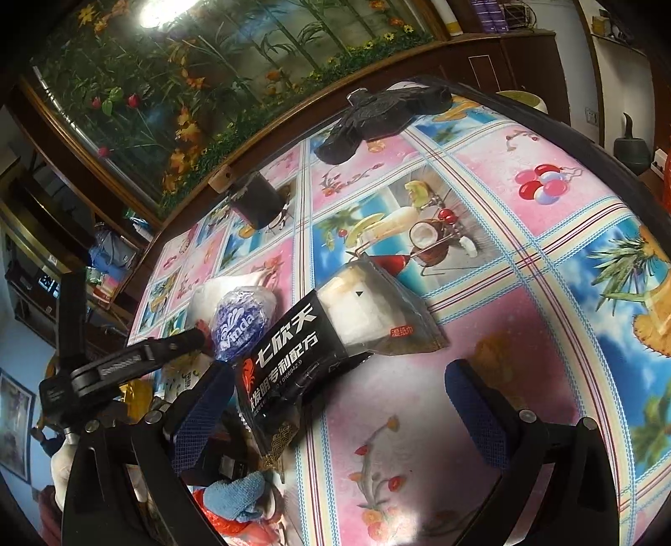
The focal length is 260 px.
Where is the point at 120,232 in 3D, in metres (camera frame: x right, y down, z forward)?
(-1.401, -0.356, 1.198)

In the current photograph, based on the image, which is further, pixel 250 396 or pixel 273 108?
pixel 273 108

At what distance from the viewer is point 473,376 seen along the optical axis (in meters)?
0.088

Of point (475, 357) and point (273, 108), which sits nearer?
point (475, 357)

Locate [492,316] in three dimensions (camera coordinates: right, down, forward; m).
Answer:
(0.079, 0.014, 0.121)

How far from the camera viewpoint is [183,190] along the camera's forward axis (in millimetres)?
1154

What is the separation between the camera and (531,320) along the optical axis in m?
0.107

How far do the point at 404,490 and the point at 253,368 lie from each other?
0.345 ft

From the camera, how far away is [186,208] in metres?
1.199

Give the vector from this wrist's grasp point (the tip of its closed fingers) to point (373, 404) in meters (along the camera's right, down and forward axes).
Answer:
(0.016, 0.028, 0.008)

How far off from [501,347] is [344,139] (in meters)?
0.319

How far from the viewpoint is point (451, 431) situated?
106 mm

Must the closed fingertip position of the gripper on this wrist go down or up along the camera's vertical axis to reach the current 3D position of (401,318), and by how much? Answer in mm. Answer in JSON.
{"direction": "up", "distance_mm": 23}

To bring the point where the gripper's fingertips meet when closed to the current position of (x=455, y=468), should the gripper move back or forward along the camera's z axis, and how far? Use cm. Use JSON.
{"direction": "back", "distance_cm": 3.6}

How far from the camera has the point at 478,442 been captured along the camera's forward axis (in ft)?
0.233

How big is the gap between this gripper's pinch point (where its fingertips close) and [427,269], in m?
0.079

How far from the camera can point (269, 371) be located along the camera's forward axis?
0.415 ft

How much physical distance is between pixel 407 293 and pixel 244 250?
25.9 cm

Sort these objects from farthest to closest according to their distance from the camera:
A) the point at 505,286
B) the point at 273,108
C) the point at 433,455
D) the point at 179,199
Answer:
the point at 179,199
the point at 273,108
the point at 505,286
the point at 433,455

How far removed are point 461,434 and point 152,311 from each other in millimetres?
572

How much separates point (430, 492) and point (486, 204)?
0.182 metres

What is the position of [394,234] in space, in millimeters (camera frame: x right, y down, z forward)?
(40, -41, 195)

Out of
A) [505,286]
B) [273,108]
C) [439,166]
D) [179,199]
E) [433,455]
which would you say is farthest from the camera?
[179,199]

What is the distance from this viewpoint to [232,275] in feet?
1.020

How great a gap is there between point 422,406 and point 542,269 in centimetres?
10.0

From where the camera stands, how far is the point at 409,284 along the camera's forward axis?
161 millimetres

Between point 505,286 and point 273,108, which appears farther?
point 273,108
